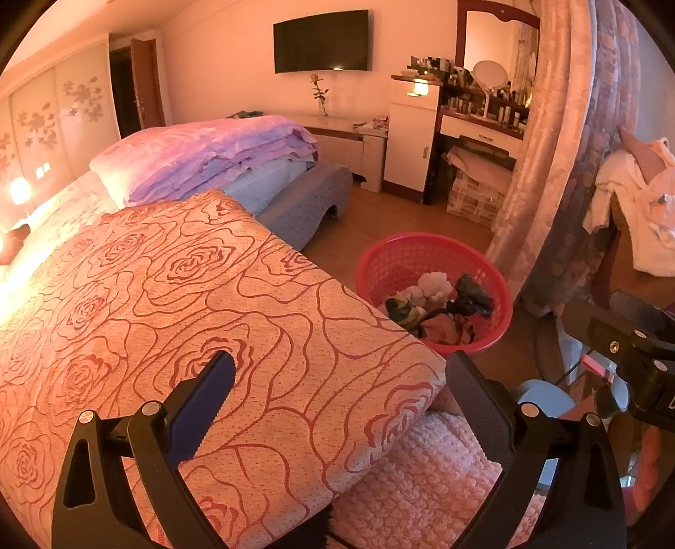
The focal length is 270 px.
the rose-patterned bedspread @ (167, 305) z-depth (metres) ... 0.215
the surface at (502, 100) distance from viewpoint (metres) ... 1.093
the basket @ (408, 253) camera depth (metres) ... 0.393
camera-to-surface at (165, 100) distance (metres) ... 2.853
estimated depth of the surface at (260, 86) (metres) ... 2.076
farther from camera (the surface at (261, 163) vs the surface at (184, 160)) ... surface at (261, 163)
